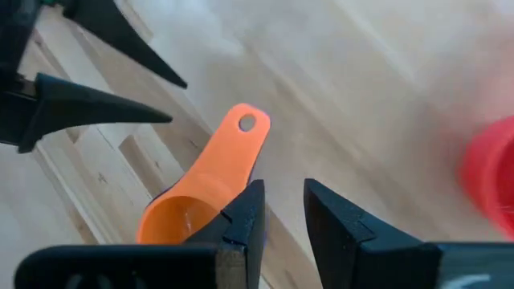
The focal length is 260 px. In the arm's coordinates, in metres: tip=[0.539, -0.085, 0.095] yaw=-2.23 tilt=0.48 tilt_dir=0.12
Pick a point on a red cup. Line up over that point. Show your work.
Red cup: pixel (486, 172)
Where the gripper would land: (318, 167)
Offset right in the picture ≈ 0.090 m
Offset up in the picture ≈ 0.004 m
Picture right, in the arm's axes = (cos(yaw), sin(yaw)) = (cos(-2.23), sin(-2.23)) = (-0.612, -0.790)
Picture up, in the arm's axes = (-sin(yaw), cos(yaw)) = (0.790, -0.612)
Move = offset right × picture right + offset up × picture up = 0.090 × (-0.612, -0.790) + 0.004 × (0.790, -0.612) = (-0.052, -0.074) m
Target = tip + move = (0.539, -0.085) + (-0.052, -0.074) = (0.487, -0.159) m
Distance to move = √((-0.052)² + (-0.074)²) = 0.090 m
Lined up before moving (within 0.02 m)? 0.090 ≥ 0.02, so no
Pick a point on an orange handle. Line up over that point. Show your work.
Orange handle: pixel (201, 196)
Where the gripper would land: (318, 167)
Offset right in the picture ≈ -0.062 m
Offset up in the picture ≈ -0.014 m
Picture right, in the arm's axes = (cos(yaw), sin(yaw)) = (cos(-2.23), sin(-2.23)) = (-0.612, -0.790)
Picture up, in the arm's axes = (-sin(yaw), cos(yaw)) = (0.790, -0.612)
Move = offset right × picture right + offset up × picture up = -0.062 × (-0.612, -0.790) + (-0.014) × (0.790, -0.612) = (0.027, 0.058) m
Target = tip + move = (0.539, -0.085) + (0.027, 0.058) = (0.566, -0.027) m
Distance to move = √(0.027² + 0.058²) = 0.064 m
Lined up before moving (within 0.02 m)? 0.064 ≥ 0.02, so no
